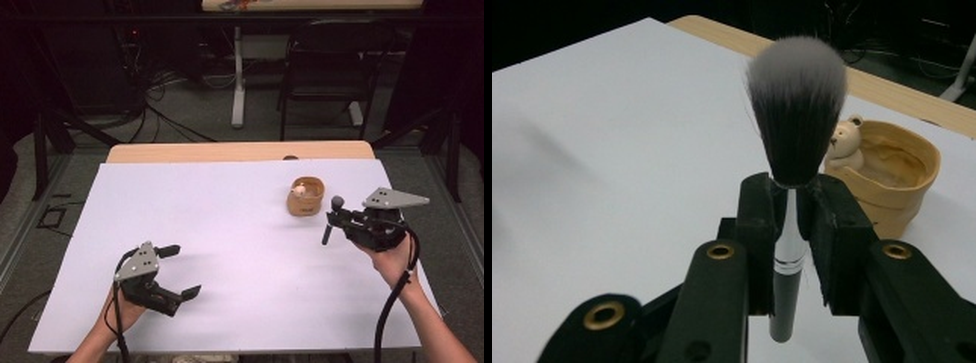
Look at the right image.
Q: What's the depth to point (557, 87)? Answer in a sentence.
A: From the look of it, point (557, 87) is 0.494 metres from the camera.
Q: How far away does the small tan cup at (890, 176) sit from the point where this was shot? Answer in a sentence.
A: The picture puts the small tan cup at (890, 176) at a depth of 0.262 metres.
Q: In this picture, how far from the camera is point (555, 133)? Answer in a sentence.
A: The depth of point (555, 133) is 0.414 metres.
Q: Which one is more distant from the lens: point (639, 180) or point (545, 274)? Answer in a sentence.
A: As for point (639, 180) and point (545, 274), the farther away is point (639, 180).
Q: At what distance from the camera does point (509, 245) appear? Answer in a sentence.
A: The camera is separated from point (509, 245) by 0.302 metres.
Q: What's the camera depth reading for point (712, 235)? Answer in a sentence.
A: The camera's distance to point (712, 235) comes out to 0.285 metres.
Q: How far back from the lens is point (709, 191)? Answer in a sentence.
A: Point (709, 191) lies at roughly 0.322 metres from the camera.
